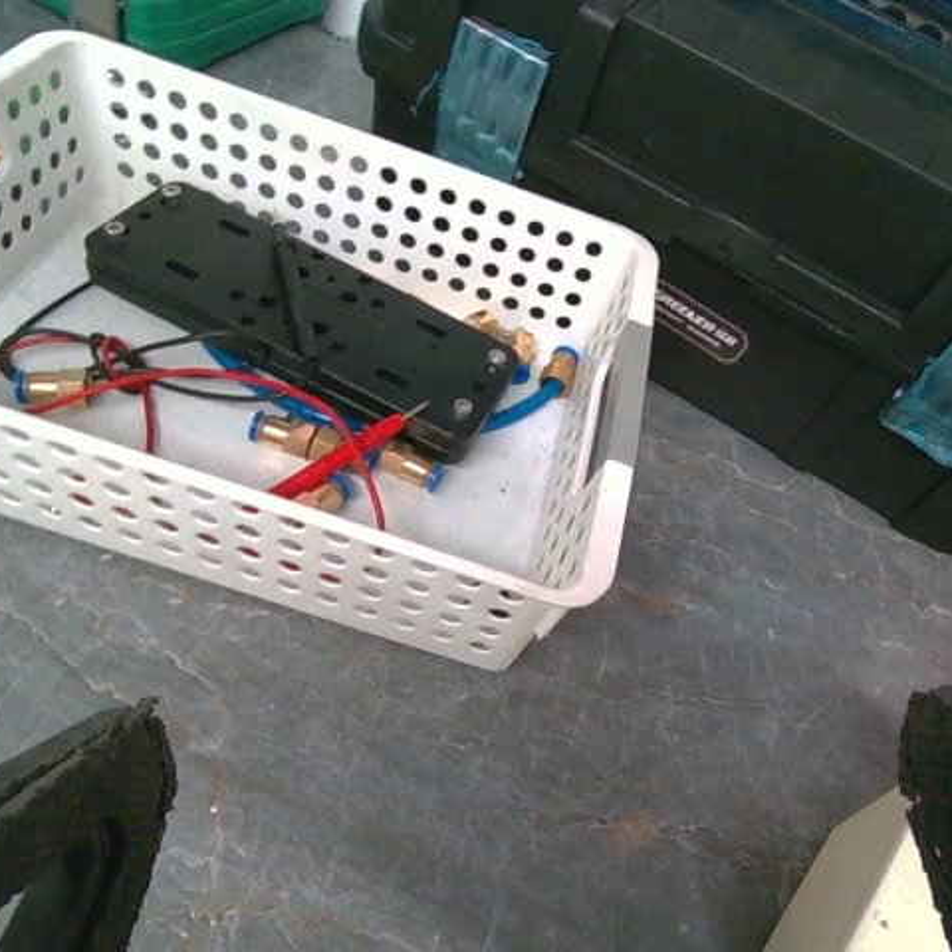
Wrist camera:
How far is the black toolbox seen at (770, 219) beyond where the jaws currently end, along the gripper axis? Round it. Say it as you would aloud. twenty-eight centimetres
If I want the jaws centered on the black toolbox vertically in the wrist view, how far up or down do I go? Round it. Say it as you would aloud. up two centimetres
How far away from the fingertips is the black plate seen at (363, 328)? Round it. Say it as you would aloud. thirty centimetres
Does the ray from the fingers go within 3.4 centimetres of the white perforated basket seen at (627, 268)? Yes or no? no
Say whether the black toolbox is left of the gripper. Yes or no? no
